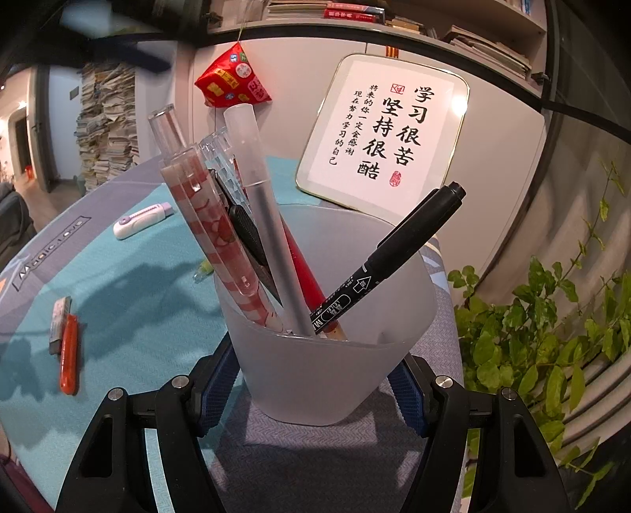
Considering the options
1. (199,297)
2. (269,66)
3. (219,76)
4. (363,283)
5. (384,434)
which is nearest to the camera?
(363,283)

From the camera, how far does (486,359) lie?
273mm

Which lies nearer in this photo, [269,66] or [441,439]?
[441,439]

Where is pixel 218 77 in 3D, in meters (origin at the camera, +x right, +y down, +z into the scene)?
(-0.223, -0.448, 0.404)

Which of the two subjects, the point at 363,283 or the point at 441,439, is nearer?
the point at 441,439

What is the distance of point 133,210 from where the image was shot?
0.26 m

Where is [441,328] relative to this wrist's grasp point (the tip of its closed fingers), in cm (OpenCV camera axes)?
(10.6, 1.2, 5.0)

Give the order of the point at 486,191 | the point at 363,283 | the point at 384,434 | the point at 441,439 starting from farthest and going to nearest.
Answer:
the point at 486,191
the point at 384,434
the point at 363,283
the point at 441,439

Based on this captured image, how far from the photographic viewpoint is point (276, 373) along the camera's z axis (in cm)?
7.3

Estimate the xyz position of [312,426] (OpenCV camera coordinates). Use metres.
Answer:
(-0.001, 0.088, 0.116)

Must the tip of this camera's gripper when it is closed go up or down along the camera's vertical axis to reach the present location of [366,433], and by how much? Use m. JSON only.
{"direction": "down", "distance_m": 0.057}

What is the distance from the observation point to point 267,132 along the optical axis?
605 mm

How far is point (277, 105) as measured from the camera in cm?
54.8

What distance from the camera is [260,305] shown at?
0.241 feet

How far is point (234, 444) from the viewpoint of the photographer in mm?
101

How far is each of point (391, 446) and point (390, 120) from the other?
1.100ft

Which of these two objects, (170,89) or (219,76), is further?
(170,89)

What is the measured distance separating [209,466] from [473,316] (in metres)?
0.53

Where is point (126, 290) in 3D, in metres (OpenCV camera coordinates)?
(-0.162, 0.018, 0.165)

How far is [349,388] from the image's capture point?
79 mm

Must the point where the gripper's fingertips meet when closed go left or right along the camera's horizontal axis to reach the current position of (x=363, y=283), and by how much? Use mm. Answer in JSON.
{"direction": "right", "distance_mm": 18}

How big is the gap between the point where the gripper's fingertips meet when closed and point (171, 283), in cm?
13.4

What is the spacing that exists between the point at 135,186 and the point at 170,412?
40.8 cm

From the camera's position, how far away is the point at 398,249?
82mm

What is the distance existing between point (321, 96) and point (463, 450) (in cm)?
67.5

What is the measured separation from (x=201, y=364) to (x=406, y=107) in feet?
1.11

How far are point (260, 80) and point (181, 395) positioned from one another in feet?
2.35
